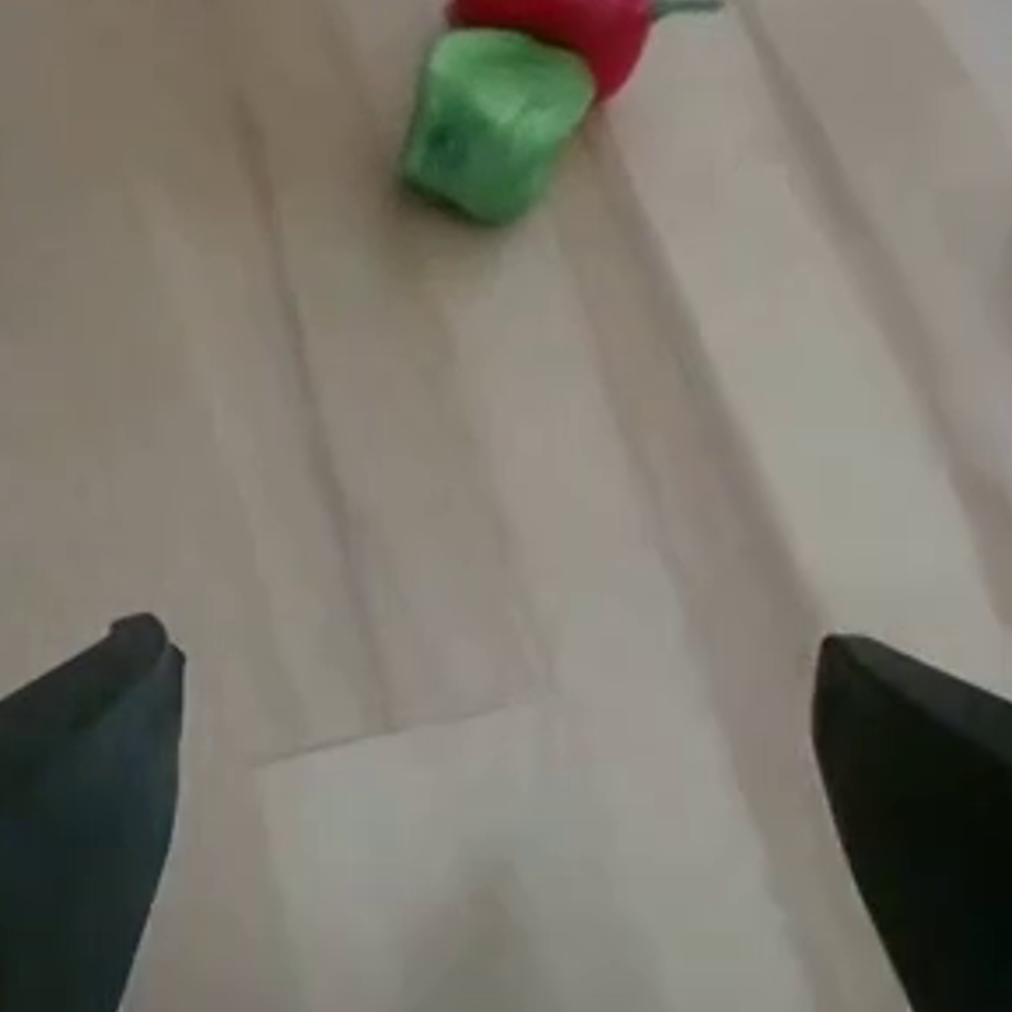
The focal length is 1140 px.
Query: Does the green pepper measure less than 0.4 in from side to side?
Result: nope
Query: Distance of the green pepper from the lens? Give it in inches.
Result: 7.4 in
